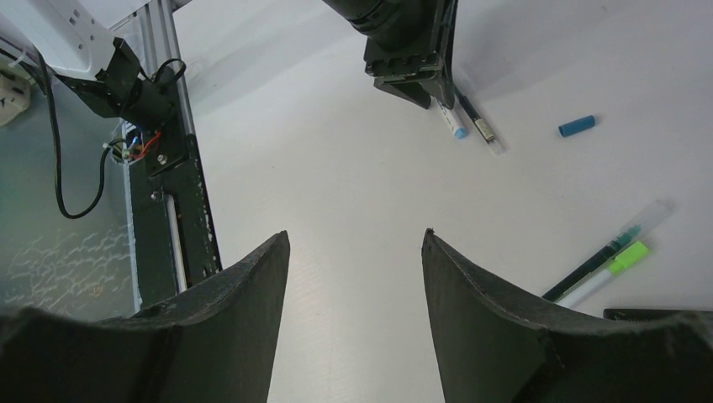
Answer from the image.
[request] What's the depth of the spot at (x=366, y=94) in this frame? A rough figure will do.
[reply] 0.46 m.
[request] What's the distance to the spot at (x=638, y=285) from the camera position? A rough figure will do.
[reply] 0.30 m.
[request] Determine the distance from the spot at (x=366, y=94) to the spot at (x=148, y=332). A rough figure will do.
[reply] 0.44 m.
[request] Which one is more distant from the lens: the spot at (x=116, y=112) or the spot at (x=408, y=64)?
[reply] The spot at (x=116, y=112).
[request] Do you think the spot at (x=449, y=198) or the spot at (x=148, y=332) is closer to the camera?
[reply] The spot at (x=148, y=332).
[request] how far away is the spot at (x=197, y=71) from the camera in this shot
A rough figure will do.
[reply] 0.59 m.
